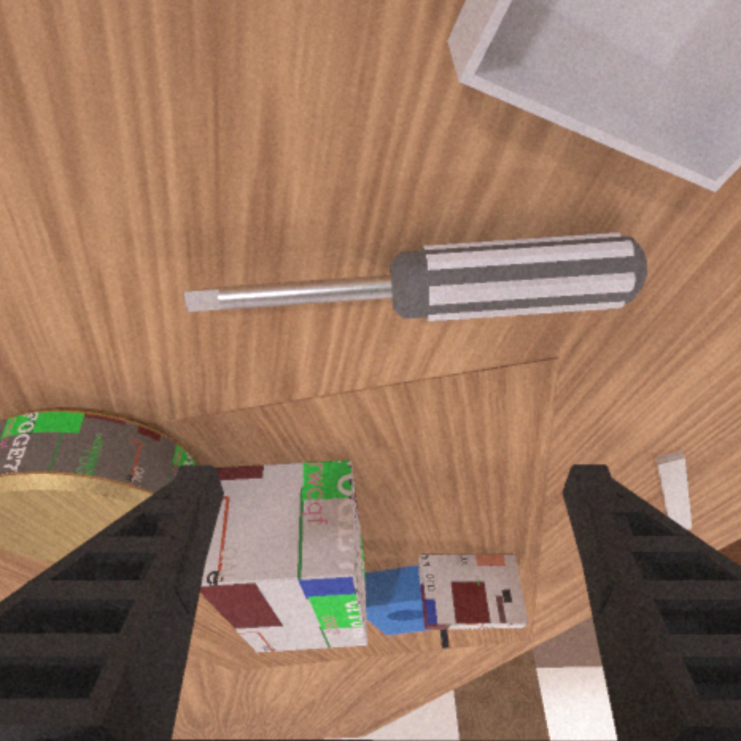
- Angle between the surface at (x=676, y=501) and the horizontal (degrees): 0 deg
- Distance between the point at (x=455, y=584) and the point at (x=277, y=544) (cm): 16.2 centimetres
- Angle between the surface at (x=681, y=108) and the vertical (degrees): 90 deg
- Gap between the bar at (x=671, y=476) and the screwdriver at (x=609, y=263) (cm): 14.0 centimetres
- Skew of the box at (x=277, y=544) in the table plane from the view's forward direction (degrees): 0 deg
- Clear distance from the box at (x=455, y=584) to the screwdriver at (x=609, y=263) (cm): 23.5 centimetres
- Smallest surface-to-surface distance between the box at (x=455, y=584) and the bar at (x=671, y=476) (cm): 9.8 centimetres
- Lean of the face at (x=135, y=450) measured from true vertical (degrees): 0 deg
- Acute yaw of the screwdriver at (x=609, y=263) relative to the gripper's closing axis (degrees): 2 deg
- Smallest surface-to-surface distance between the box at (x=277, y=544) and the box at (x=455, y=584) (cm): 3.7 centimetres
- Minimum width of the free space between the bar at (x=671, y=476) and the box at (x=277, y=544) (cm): 15.0 centimetres
